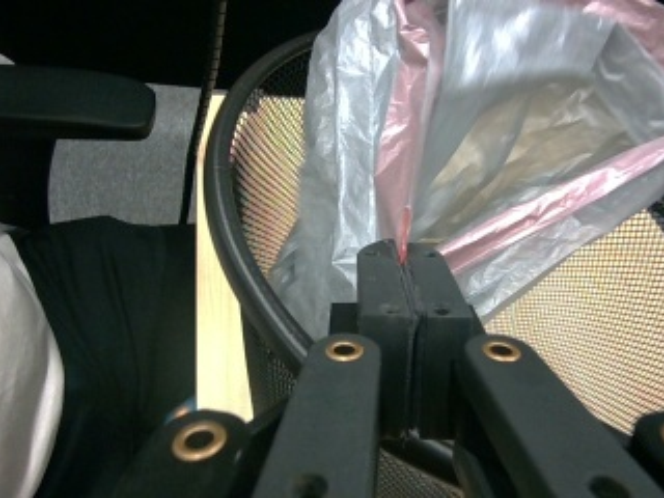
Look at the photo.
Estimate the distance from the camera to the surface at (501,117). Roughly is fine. Approximately 6 inches
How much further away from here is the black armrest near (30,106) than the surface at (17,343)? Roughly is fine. Approximately 4 inches
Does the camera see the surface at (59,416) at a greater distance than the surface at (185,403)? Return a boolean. False
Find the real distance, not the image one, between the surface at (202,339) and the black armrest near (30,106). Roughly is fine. Approximately 11 inches
